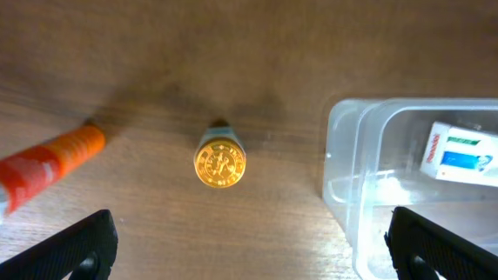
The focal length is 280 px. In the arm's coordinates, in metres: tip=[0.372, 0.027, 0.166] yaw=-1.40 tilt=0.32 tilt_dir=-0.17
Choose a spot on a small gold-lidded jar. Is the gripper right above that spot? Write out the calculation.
Small gold-lidded jar: at (220, 156)
Going straight down, the gripper lands at: (236, 142)
Gap right in the image ≈ -0.012 m
Gap up in the image ≈ -0.011 m
Image right, in the arm's axes = (cos(yaw), sin(yaw)) = (cos(-1.40), sin(-1.40)) = (0.170, -0.985)
Image up, in the arm's axes = (-sin(yaw), cos(yaw)) = (0.985, 0.170)
Move = gap right · image right + gap up · image up = -0.012 · (0.170, -0.985) + (-0.011) · (0.985, 0.170) = (-0.013, 0.010) m
New position = tip + move = (0.372, 0.027) + (-0.013, 0.010) = (0.359, 0.037) m
Length of the move = √((-0.013)² + 0.010²) = 0.016 m
Lined up (within 0.02 m)? 0.016 < 0.02, so yes
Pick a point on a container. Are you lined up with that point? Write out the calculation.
Container: at (379, 129)
Going straight down, the gripper lands at: (236, 142)
Gap right in the image ≈ 0.084 m
Gap up in the image ≈ 0.019 m
Image right, in the arm's axes = (cos(yaw), sin(yaw)) = (cos(-1.40), sin(-1.40)) = (0.170, -0.985)
Image up, in the arm's axes = (-sin(yaw), cos(yaw)) = (0.985, 0.170)
Move = gap right · image right + gap up · image up = 0.084 · (0.170, -0.985) + 0.019 · (0.985, 0.170) = (0.033, -0.080) m
New position = tip + move = (0.372, 0.027) + (0.033, -0.080) = (0.405, -0.053) m
Length of the move = √(0.033² + (-0.080)²) = 0.087 m
Lined up (within 0.02 m)? 0.087 ≥ 0.02, so no
